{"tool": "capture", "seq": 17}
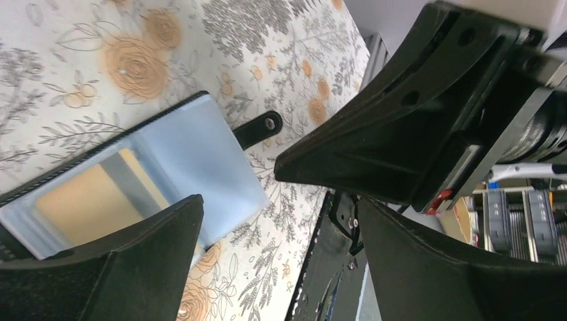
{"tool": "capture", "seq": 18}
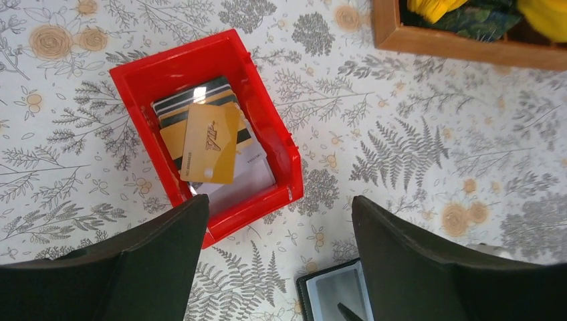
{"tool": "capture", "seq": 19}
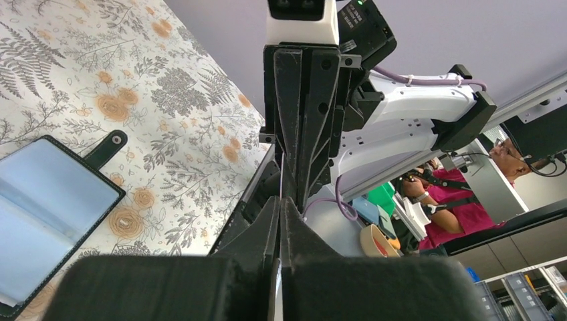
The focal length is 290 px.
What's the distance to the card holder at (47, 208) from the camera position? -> Estimated at 26.8 centimeters.
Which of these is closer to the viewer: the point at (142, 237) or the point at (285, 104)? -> It looks like the point at (285, 104) is nearer.
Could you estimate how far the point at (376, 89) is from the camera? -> About 37.5 centimeters.
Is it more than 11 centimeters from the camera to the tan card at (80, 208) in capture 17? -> yes
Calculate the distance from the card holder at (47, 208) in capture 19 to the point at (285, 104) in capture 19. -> Around 24.5 centimeters, point to point.
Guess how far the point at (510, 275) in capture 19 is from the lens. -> That's 358.1 centimeters.
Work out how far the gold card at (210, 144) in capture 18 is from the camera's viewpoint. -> I'd say 30.7 centimeters.
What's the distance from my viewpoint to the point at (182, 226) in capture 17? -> That's 11.8 centimeters.
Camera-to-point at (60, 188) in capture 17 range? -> Estimated at 15.1 centimeters.
